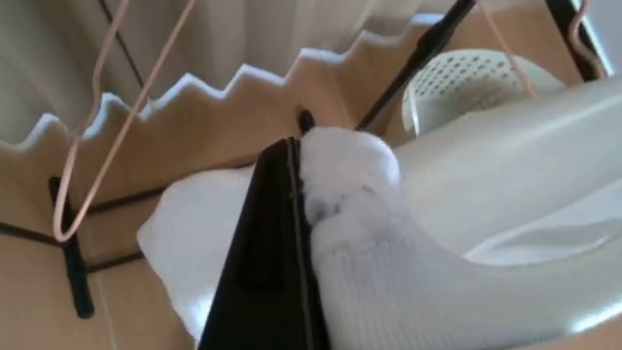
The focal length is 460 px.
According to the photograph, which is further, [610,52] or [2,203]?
[610,52]

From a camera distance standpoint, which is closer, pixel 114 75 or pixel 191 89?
pixel 114 75

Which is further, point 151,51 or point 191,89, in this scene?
point 191,89

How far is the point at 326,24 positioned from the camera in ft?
4.460

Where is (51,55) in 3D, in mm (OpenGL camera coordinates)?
(-582, 268, -980)

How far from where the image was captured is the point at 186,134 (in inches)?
54.25

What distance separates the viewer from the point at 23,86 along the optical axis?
107.2 centimetres

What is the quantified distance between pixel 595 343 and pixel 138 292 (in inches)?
52.62

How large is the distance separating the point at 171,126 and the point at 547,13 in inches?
53.63

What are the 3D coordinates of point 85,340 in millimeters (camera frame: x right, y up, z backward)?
(-605, -444, -1180)

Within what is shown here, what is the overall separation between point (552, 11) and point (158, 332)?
65.63 inches

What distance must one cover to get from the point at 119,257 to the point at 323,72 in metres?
0.846

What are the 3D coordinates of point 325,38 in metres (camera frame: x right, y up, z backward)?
(0.039, 0.422, -1.436)

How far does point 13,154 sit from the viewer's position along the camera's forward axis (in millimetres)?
1275

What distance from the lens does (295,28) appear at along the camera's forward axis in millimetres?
1249

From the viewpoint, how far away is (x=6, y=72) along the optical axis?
995 mm

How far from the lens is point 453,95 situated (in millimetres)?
1463

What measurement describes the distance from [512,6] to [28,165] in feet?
5.505

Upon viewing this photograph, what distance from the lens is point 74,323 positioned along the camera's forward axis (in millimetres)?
1186

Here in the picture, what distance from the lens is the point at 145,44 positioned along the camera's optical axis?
1.050 metres

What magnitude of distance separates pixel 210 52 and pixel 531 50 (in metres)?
1.108
